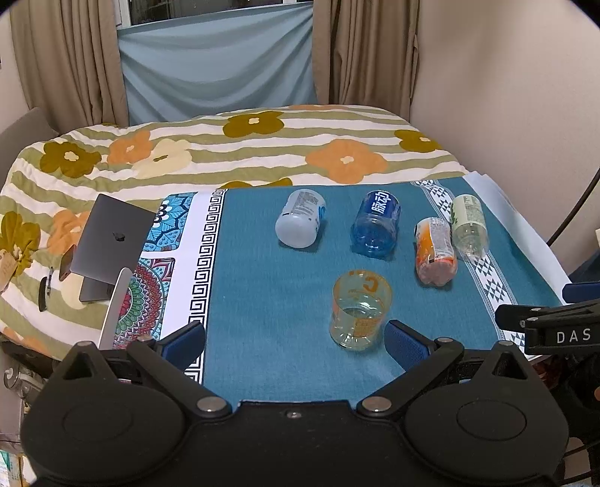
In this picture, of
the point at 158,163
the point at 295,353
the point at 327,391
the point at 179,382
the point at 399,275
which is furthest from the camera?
the point at 158,163

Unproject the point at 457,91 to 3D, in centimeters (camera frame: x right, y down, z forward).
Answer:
(73.5, -76.1, 93.3)

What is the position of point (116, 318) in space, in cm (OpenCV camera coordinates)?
(-23.4, 7.6, 30.8)

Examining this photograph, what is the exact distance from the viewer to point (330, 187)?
515mm

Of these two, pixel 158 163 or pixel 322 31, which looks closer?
pixel 158 163

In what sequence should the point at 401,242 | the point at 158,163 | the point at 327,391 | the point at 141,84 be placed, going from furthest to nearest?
the point at 141,84 > the point at 158,163 > the point at 401,242 > the point at 327,391

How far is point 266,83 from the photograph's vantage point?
1.37 m

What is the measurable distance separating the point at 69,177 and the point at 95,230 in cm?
53.7

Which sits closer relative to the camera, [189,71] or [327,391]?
[327,391]

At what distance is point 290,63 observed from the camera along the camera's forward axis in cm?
129.6

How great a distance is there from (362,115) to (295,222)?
1074 mm

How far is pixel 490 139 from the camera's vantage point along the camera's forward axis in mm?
844

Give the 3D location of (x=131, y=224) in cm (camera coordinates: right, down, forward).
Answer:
(-44.6, -9.6, 67.1)

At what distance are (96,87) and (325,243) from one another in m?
1.54

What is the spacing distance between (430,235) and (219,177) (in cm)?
70.9

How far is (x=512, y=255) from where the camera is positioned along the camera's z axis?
1.282ft

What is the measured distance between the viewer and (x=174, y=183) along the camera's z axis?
2.793 feet

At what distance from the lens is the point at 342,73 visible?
1274 millimetres

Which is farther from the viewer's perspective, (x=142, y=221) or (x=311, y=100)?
(x=311, y=100)

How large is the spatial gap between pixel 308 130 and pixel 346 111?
0.29m

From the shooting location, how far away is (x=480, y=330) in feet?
1.02

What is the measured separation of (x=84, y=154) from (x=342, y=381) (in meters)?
1.35

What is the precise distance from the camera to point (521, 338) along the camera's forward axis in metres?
0.29
